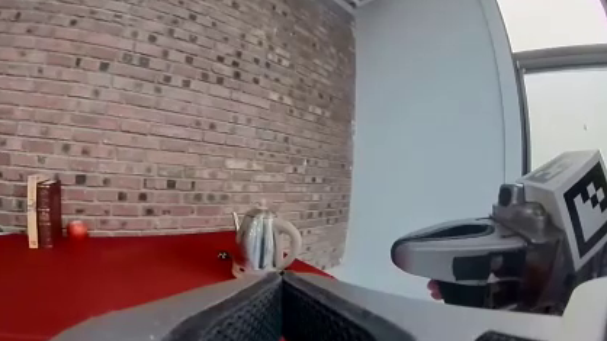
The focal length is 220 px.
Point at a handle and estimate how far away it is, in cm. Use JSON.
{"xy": [280, 227], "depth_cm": 61.4}
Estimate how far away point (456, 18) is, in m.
1.02
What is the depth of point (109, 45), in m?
0.71
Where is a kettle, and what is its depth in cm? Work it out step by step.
Pixel: (259, 253)
Edges: (237, 241), (301, 241)
Span in pixels = 301 - 237 = 64 px
Real span ≈ 18.8 cm
Distance = focal length × real span / span in pixels = 220 × 18.8 / 64 = 64.6 cm
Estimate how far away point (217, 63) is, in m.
1.01
